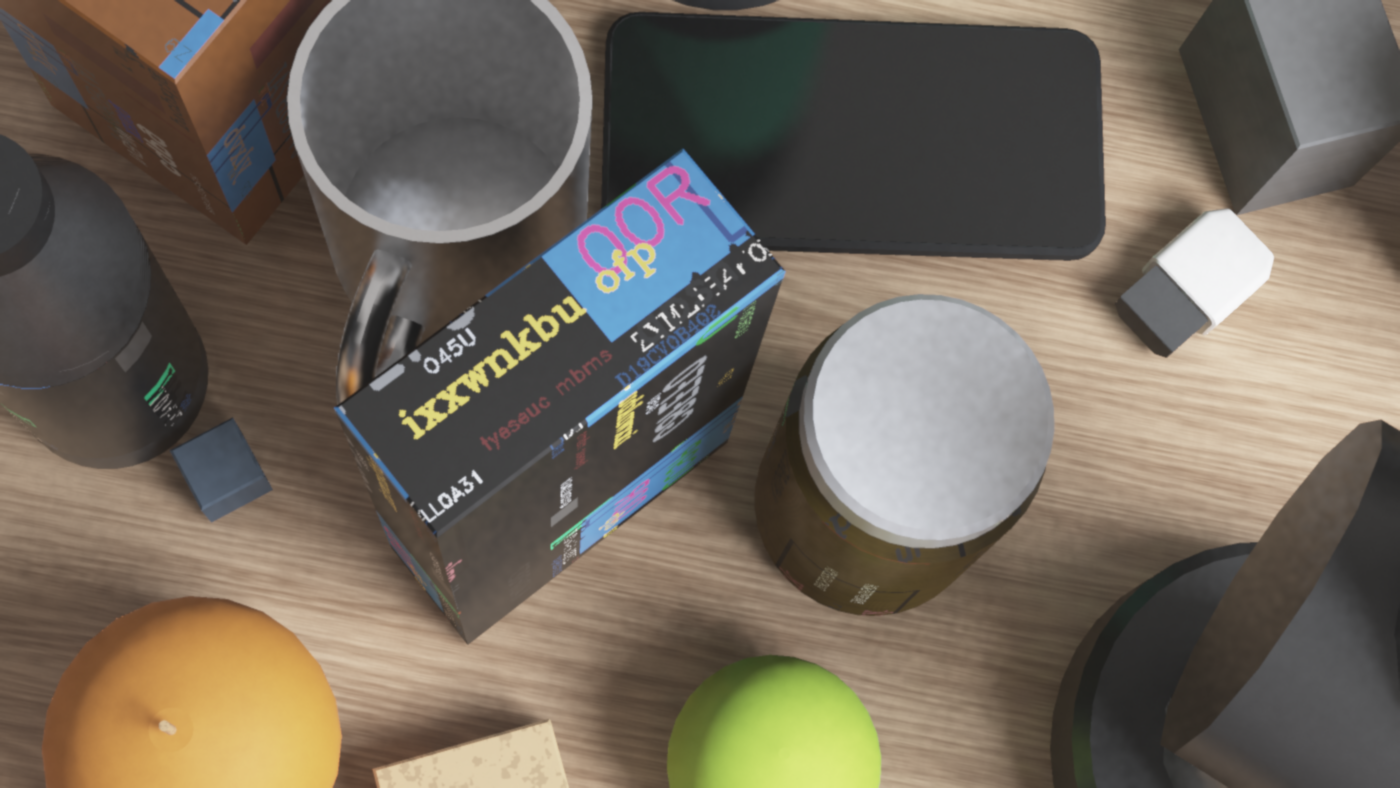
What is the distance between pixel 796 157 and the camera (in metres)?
0.656

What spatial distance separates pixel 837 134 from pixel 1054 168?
65mm

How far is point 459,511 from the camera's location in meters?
0.461

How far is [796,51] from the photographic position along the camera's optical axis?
664mm

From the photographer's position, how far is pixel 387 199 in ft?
2.129

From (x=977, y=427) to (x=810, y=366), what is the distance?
46mm

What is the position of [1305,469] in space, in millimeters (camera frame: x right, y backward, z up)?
(177, -651, -22)

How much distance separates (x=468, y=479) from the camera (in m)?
0.462

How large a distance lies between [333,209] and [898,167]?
0.607 ft

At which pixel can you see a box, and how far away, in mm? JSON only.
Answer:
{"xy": [566, 395], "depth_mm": 468}

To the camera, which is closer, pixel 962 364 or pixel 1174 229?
pixel 962 364

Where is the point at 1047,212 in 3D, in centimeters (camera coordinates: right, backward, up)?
(10.2, -65.6, 5.3)

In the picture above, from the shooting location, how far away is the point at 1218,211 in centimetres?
65.3

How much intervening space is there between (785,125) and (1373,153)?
0.556 ft

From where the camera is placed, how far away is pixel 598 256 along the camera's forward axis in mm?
476

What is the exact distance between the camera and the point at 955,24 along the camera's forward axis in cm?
67.0

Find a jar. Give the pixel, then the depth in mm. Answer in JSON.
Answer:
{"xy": [903, 454], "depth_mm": 527}

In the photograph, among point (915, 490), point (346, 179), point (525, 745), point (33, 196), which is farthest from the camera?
point (346, 179)

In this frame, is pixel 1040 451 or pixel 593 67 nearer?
pixel 1040 451
